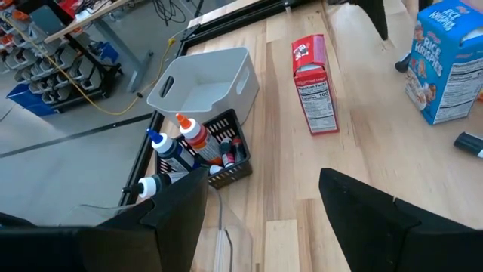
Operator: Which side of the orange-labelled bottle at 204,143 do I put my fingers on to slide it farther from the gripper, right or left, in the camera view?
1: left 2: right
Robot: 2
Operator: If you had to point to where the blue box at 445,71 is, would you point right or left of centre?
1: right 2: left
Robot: 1
